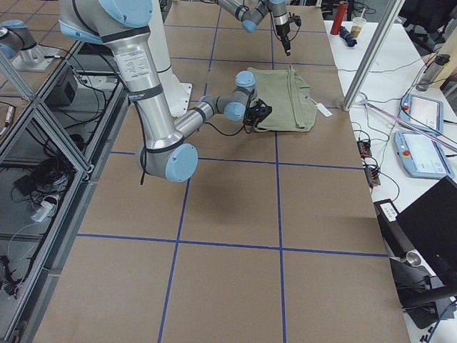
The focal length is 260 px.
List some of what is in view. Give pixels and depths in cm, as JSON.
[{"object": "dark folded umbrella", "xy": [344, 33], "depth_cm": 203.6}, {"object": "aluminium frame post", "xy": [392, 11], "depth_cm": 101.8}, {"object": "red water bottle", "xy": [341, 11], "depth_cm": 193.6}, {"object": "clear bottle black lid", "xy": [432, 69], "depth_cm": 163.9}, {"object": "black laptop computer", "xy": [431, 219], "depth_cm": 85.8}, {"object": "aluminium frame rail", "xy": [34, 99], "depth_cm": 154.2}]
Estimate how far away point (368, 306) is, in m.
0.892
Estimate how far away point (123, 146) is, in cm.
128.4
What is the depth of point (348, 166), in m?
1.223
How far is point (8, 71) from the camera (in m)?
1.371
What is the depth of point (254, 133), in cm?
134.5
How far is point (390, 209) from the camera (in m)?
1.138
